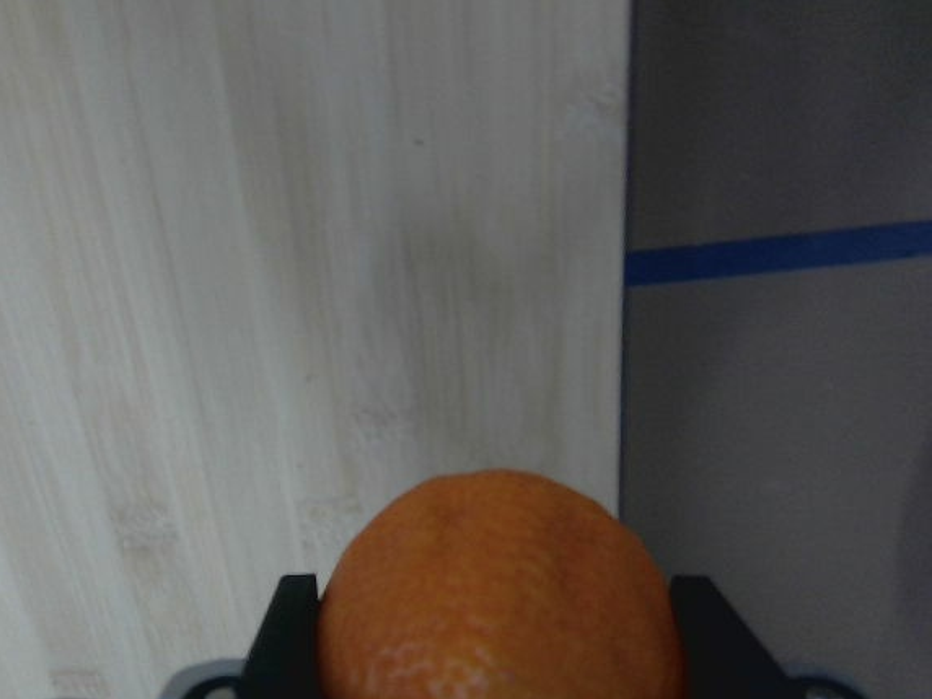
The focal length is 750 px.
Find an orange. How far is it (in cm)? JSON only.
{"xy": [496, 616], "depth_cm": 11.1}
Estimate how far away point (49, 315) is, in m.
0.21
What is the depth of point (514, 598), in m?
0.11
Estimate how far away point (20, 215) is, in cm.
19.9
